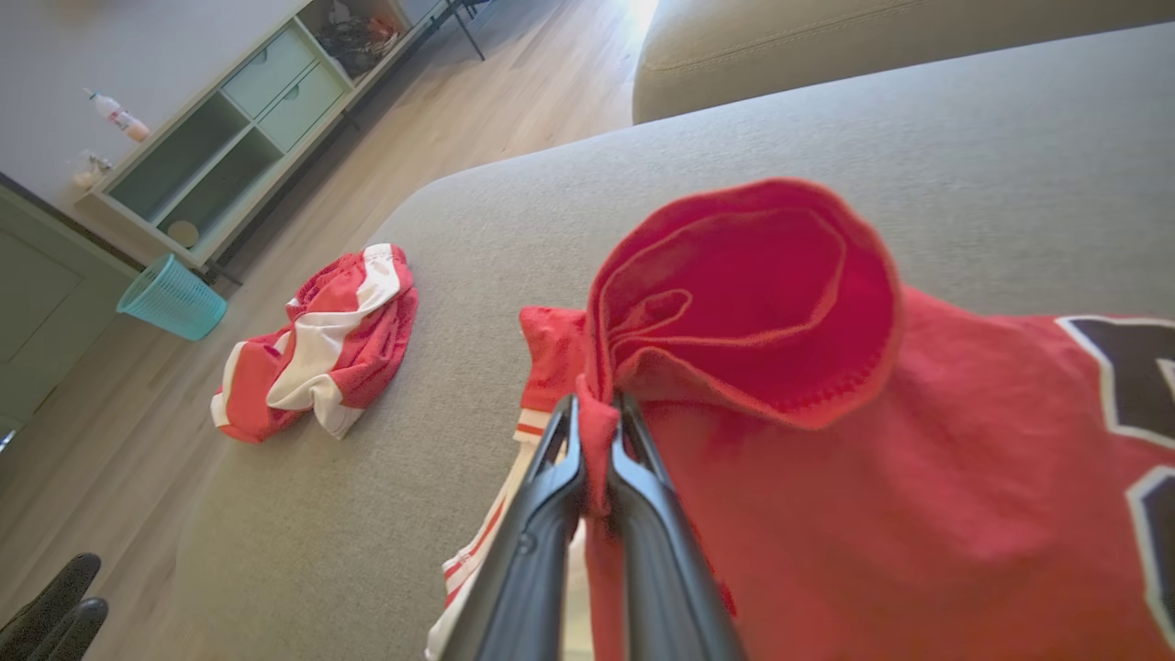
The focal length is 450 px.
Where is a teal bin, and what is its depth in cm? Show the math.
Pixel: (171, 296)
Opposite edges: (138, 276), (205, 335)
Span in pixels = √((205 - 138)² + (335 - 276)²) = 89 px
Physical span ≈ 29.2 cm
Depth = focal length × physical span / span in pixels = 450 × 29.2 / 89 = 147.6 cm
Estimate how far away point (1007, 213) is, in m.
0.184
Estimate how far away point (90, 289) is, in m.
2.105
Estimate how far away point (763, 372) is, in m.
0.125
